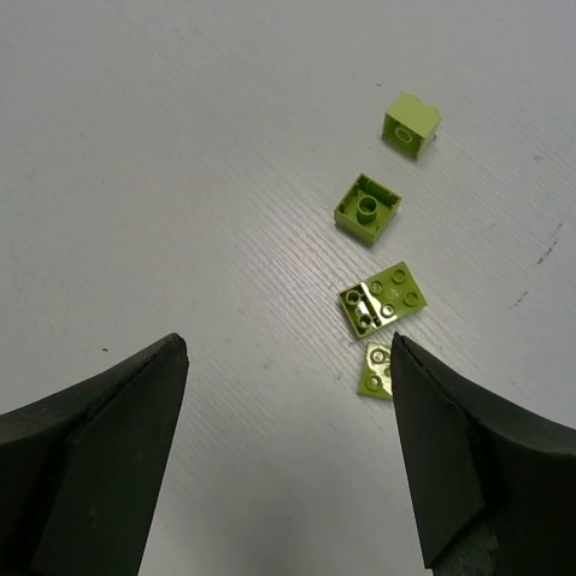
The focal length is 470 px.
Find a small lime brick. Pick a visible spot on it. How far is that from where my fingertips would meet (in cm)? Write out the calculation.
Where the fingertips would meet: at (287, 346), depth ≈ 14.9 cm
Small lime brick: at (410, 124), depth ≈ 30.4 cm
Ahead = object depth - fingertip depth = 30.4 - 14.9 = 15.5 cm
Right of the fingertips ≈ 7.3 cm
Down from the fingertips ≈ -12.6 cm
Distance = √(ahead² + right² + down²) = √(15.5² + 7.3² + (-12.6)²) = 21.3 cm
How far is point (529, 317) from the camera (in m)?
0.307
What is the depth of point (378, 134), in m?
0.337
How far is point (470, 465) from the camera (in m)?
0.080
